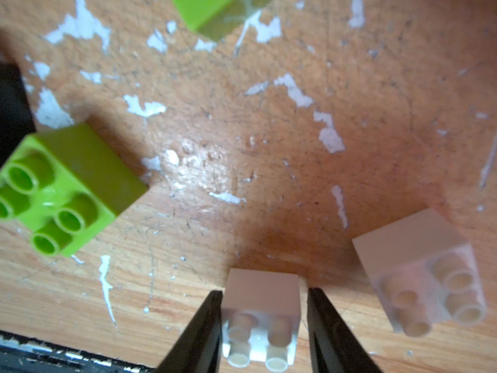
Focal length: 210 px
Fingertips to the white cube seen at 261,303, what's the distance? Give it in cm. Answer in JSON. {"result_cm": 1.3}
